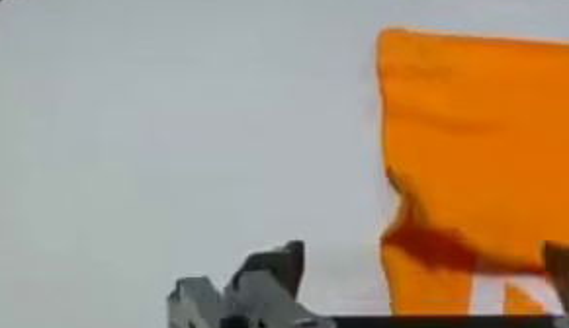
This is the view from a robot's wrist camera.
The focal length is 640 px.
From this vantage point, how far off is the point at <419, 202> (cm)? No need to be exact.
31 cm
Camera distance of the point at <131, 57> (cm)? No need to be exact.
46 cm
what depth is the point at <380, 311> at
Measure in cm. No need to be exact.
27 cm
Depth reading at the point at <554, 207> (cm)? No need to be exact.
31 cm
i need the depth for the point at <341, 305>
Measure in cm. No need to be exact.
27 cm
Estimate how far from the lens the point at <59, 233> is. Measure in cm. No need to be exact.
31 cm
